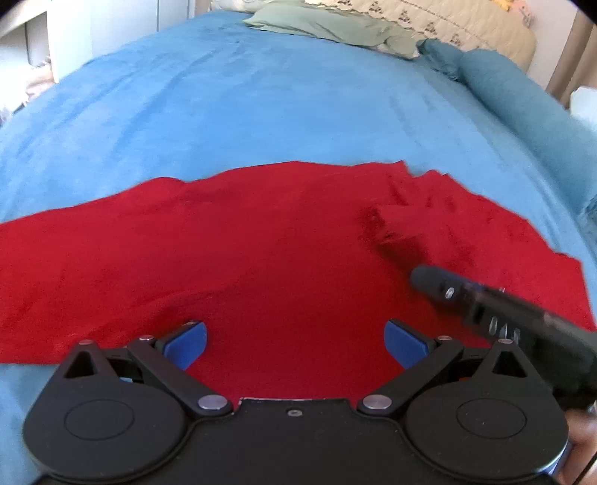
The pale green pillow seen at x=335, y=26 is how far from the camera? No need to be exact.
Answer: Around 73 cm
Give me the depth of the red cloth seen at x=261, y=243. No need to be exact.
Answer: Around 19 cm
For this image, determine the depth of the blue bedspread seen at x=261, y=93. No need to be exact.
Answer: Around 35 cm
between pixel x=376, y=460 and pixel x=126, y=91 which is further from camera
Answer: Pixel x=126, y=91
